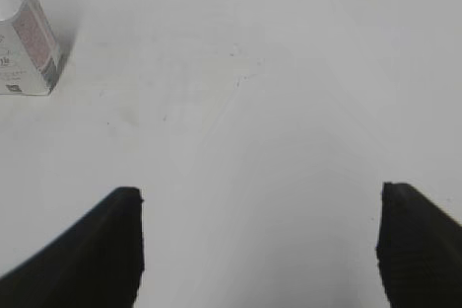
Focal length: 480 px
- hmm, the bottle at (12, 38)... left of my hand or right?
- Left
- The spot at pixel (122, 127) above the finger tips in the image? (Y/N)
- Y
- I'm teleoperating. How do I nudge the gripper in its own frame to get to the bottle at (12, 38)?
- Left 19.6 centimeters, down 3.0 centimeters, forward 28.9 centimeters
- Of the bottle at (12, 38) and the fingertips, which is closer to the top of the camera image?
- The bottle at (12, 38)
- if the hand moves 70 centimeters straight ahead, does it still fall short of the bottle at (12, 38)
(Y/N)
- N
